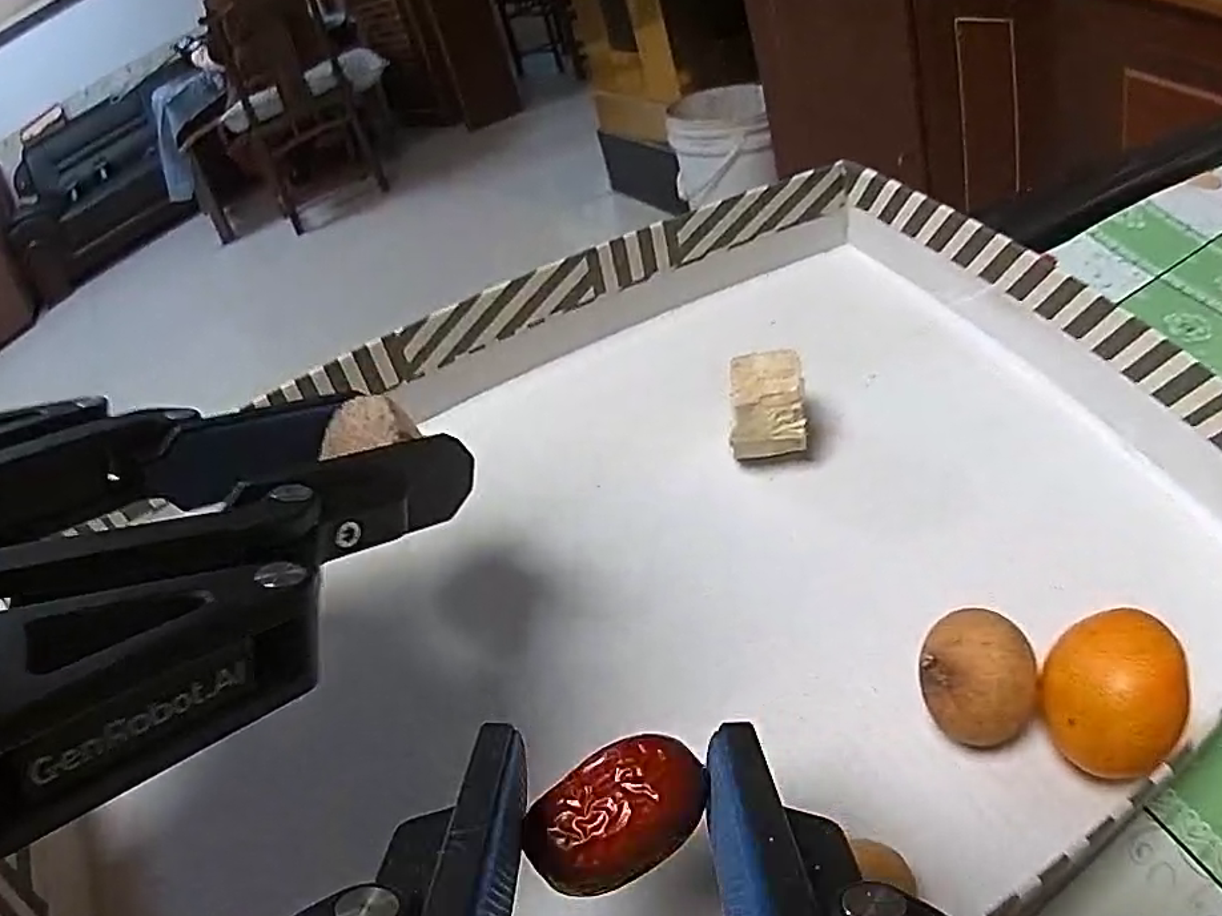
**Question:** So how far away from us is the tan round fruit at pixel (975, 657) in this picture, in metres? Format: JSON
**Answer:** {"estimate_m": 0.151}

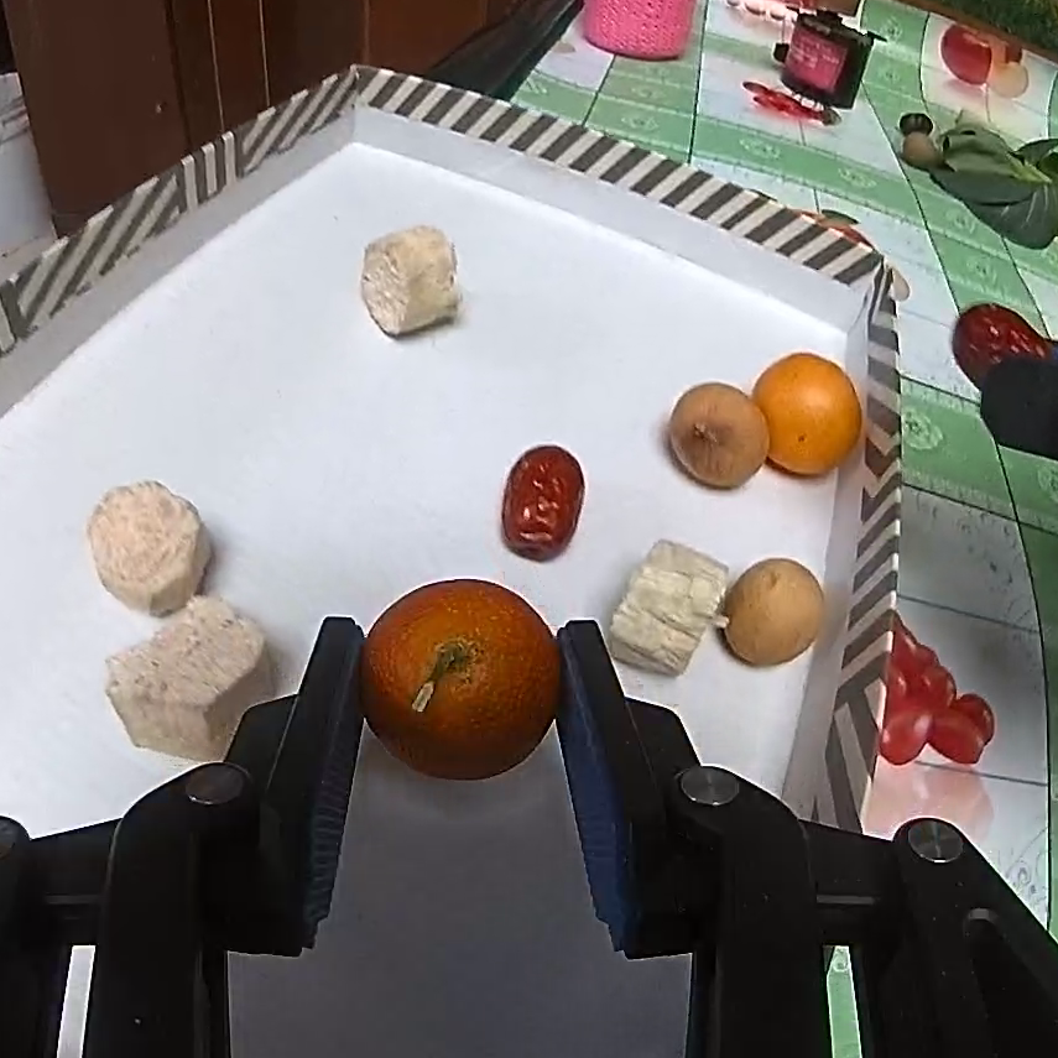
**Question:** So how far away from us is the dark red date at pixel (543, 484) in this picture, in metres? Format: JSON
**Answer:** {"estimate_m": 0.180}

